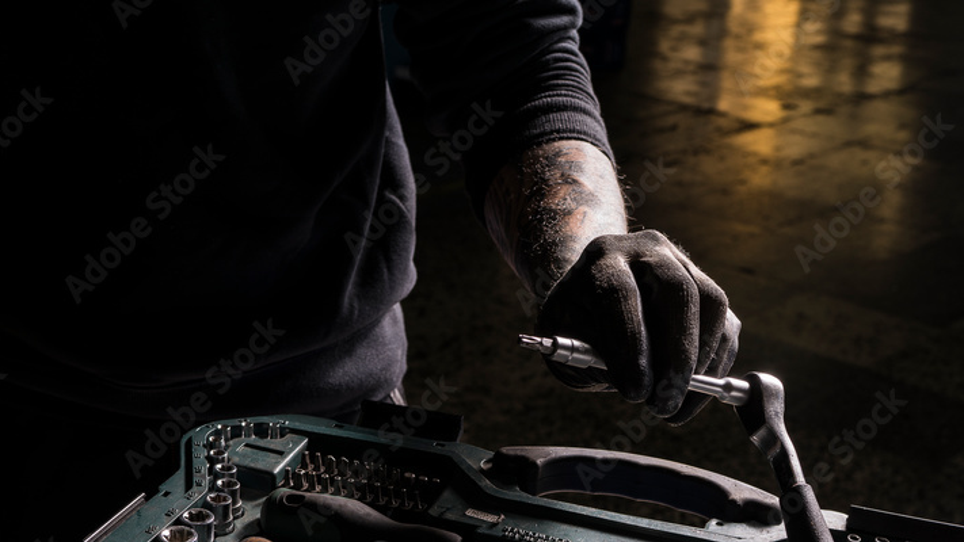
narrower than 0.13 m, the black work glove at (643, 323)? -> Yes
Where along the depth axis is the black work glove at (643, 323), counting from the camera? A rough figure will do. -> About 0.99 m
